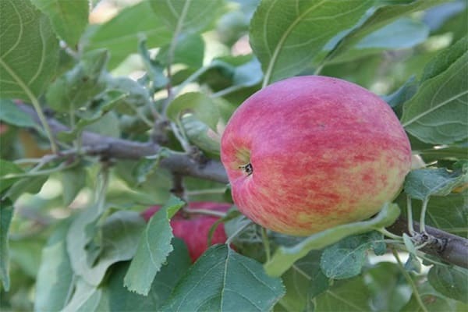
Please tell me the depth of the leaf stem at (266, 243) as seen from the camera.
about 468 mm

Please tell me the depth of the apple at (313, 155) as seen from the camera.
about 398 mm

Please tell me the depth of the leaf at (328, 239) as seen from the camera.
about 362 mm

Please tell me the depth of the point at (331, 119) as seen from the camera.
about 404 mm

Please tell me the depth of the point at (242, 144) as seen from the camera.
about 423 mm

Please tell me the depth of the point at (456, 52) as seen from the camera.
about 456 mm

